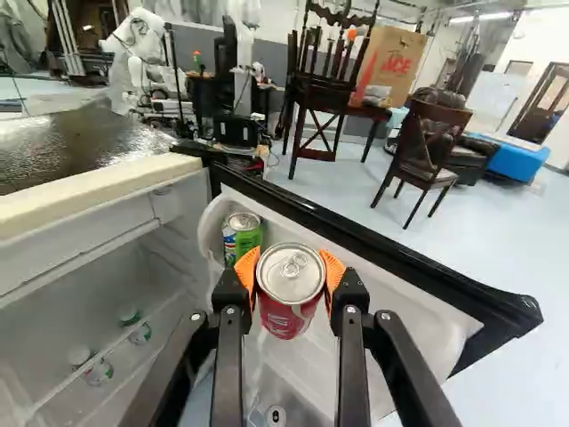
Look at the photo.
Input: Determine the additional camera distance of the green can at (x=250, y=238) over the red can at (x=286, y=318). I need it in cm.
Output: Approximately 16 centimetres.
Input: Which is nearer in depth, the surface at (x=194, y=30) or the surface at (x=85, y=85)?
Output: The surface at (x=194, y=30).
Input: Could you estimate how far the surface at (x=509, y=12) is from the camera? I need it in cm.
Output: Approximately 490 centimetres.
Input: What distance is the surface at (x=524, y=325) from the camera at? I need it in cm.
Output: Approximately 21 centimetres.
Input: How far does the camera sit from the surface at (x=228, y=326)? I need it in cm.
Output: Approximately 12 centimetres.
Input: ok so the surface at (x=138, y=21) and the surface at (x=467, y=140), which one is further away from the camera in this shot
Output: The surface at (x=467, y=140).
